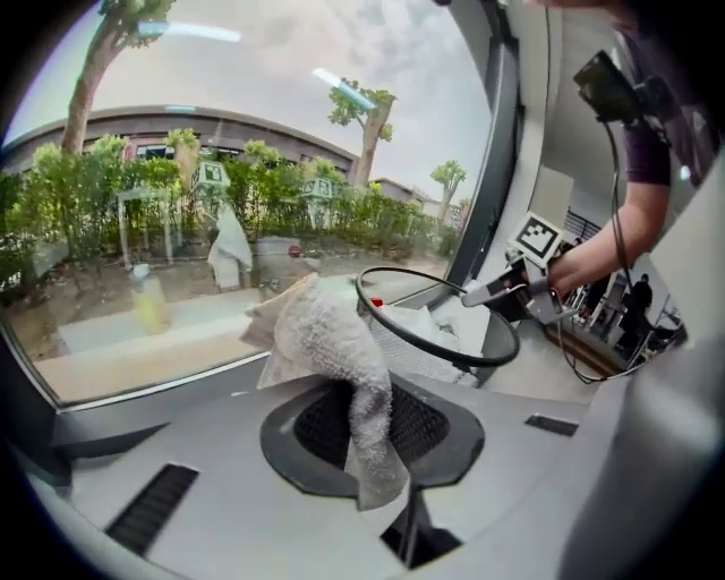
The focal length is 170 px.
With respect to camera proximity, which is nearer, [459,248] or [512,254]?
[512,254]

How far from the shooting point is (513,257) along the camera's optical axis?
0.199m

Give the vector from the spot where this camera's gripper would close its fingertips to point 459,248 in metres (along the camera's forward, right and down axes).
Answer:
(0.780, 0.535, -0.279)

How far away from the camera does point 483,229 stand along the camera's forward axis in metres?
0.798

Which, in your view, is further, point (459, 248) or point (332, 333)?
point (459, 248)

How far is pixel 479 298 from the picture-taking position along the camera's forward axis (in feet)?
0.806

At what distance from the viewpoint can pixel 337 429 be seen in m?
0.078

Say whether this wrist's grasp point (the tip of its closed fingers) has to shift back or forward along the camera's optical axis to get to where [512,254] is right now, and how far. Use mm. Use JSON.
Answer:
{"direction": "forward", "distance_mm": 91}

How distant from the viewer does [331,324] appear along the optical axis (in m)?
0.085

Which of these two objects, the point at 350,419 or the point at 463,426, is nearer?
the point at 463,426

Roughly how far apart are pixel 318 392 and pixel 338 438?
0.122 feet

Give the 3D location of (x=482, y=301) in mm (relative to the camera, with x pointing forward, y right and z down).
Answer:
(243, 189, 22)

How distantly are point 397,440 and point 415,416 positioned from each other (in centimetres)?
2.9

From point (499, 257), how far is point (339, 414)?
72.92 inches

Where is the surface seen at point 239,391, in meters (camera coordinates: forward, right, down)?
(0.200, -0.187, 0.155)

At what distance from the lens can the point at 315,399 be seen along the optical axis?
67mm

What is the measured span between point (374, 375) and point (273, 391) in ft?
0.164

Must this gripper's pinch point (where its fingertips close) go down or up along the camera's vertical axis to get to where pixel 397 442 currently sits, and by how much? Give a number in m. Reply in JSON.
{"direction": "down", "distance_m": 0.036}

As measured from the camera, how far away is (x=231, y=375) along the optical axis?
0.215 metres

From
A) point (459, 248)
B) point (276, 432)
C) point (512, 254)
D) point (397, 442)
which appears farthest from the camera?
point (459, 248)

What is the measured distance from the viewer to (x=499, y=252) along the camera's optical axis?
4.437 ft

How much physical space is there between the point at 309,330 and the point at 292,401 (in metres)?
0.035

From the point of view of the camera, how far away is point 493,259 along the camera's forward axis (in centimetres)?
139.8

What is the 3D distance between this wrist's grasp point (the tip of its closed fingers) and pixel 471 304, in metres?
0.226

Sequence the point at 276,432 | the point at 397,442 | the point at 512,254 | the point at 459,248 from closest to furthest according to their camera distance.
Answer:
the point at 276,432 → the point at 397,442 → the point at 512,254 → the point at 459,248

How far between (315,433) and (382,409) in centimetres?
3.7

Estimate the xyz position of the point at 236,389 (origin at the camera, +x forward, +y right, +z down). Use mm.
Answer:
(200, -194, 153)
